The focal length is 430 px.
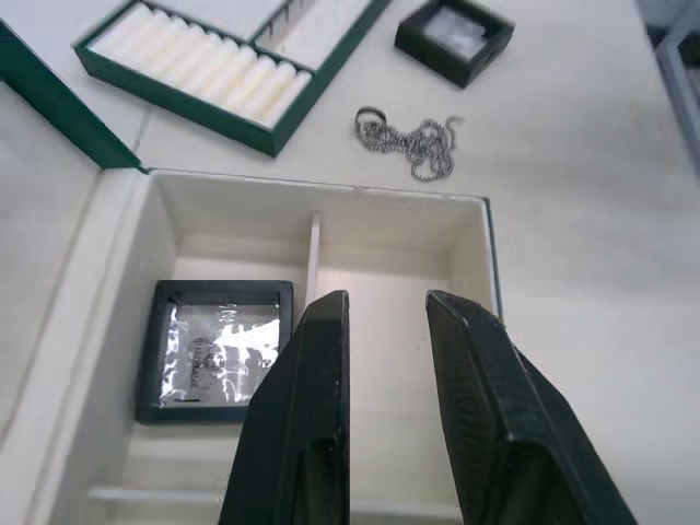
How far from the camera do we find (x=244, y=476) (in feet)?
0.185

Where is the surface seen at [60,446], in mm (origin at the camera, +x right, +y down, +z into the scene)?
(-104, 67, 152)

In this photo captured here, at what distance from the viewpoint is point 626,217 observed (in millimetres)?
291

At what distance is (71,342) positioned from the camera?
0.554ft

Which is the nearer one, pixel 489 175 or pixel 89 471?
pixel 89 471

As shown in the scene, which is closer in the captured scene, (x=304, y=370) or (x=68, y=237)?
(x=304, y=370)

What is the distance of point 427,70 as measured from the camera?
1.134ft

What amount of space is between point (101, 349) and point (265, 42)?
25.2 cm

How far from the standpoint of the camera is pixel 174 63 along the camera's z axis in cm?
29.9

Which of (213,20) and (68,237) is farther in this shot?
(213,20)

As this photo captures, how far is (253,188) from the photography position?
211mm

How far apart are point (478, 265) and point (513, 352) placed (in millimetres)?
140

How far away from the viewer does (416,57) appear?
0.347 meters

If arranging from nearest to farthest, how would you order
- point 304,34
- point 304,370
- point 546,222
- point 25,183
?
point 304,370
point 25,183
point 546,222
point 304,34

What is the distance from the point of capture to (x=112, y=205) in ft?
0.637

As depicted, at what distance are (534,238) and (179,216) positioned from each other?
0.214 metres

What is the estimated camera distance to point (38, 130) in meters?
0.164

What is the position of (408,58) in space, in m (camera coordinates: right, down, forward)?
(0.047, -0.165, 0.351)

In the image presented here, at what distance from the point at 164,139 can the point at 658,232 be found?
0.341 metres

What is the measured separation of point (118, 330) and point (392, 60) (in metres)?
0.286

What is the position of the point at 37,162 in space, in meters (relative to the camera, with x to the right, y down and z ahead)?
(-0.120, -0.037, 0.163)

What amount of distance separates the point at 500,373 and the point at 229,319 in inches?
7.03

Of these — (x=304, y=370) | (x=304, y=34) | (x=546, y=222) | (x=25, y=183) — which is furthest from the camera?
(x=304, y=34)
